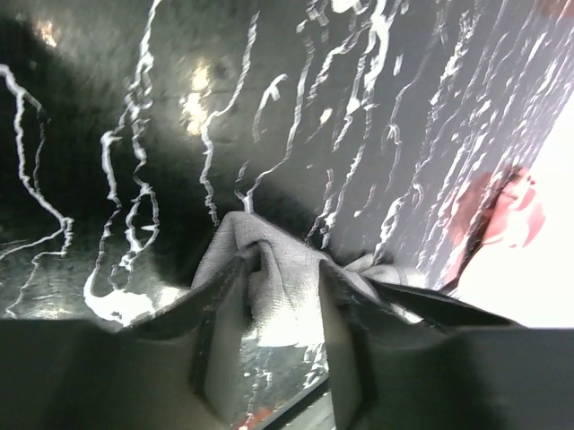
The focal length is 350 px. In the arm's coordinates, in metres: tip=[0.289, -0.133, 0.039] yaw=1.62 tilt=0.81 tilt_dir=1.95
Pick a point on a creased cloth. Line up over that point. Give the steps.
Creased cloth: at (283, 288)
Going straight down, the gripper lands at: (262, 247)
Gap right in the picture ≈ 0.002 m
Gap up in the picture ≈ -0.019 m
Picture right, in the arm's axes = (cos(yaw), sin(yaw)) = (cos(1.62), sin(1.62)) = (-0.049, 0.999)
Picture up, in the arm's axes = (-sin(yaw), cos(yaw)) = (-0.999, -0.049)
Move = gap right × picture right + gap up × picture up = 0.002 × (-0.049, 0.999) + (-0.019) × (-0.999, -0.049) = (0.019, 0.003) m
New position = tip + move = (0.289, -0.133) + (0.019, 0.003) = (0.308, -0.130) m
Distance to move = √(0.019² + 0.003²) = 0.019 m
Already lined up (within 0.02 m)? 0.019 < 0.02, so yes
